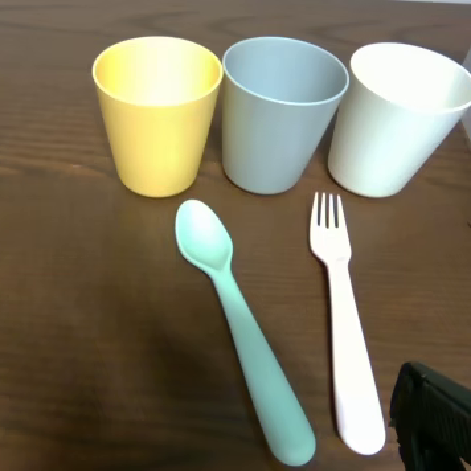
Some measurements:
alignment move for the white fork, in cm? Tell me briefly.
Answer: 8.5 cm to the right and 9.5 cm down should do it.
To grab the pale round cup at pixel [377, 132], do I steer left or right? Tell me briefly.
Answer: My answer: right.
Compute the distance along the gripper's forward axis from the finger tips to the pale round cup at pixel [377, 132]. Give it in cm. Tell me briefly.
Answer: The pale round cup at pixel [377, 132] is 19.3 cm ahead.
